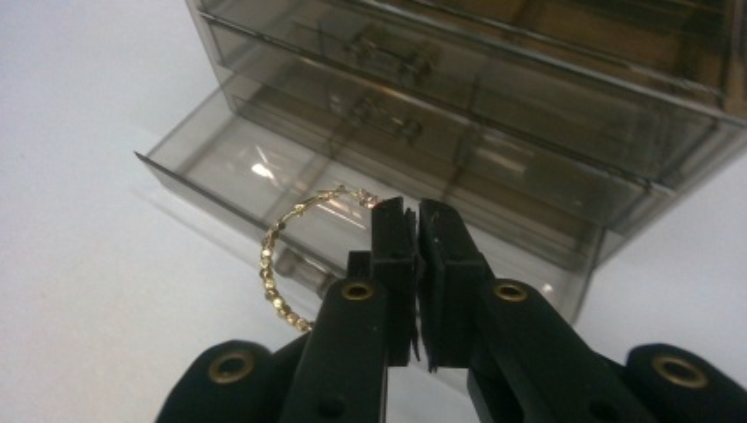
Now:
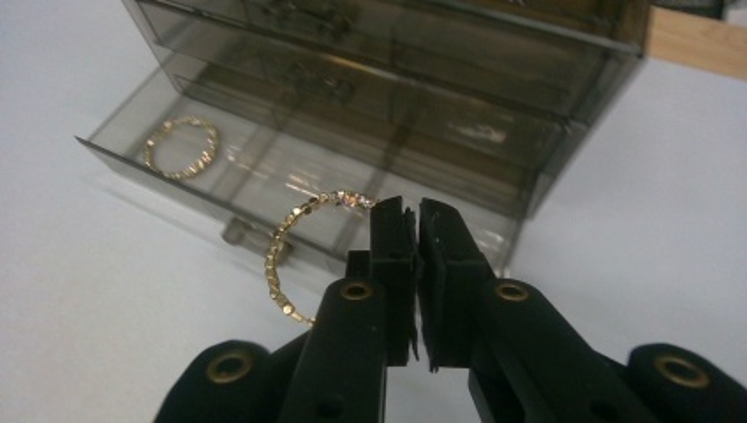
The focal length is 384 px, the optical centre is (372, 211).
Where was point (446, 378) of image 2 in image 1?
out of view
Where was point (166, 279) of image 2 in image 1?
[211, 303]
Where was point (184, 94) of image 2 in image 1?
[238, 114]
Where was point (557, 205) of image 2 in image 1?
[615, 260]
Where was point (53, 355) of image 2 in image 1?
[94, 373]
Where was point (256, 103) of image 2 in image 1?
[311, 130]
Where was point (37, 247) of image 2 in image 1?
[85, 258]
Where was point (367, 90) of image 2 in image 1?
[435, 131]
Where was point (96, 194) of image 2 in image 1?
[145, 209]
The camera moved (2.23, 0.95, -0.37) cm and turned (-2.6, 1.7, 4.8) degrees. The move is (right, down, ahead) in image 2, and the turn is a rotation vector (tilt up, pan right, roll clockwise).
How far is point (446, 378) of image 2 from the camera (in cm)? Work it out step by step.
Match in image 1: out of view, so can't triangulate
Depth by eye ≈ 16.7 cm
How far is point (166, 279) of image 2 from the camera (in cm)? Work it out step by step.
Match in image 1: (211, 303)
Lens distortion: small
Corrected for the turn = (211, 303) rotated by (2.6, -1.7, -4.8) degrees = (207, 299)
Disparity in x = 207 − 166 = 41 px
Pixels from centre = 207 − 372 = -165 px
Depth = (focal length × move right − pixels from centre × move ahead) / disparity = (384 × 2.23 − (-165) × (-0.37)) / 41 = (856.32 − 61.05) / 41 = 795.27 / 41 = 19.4 cm
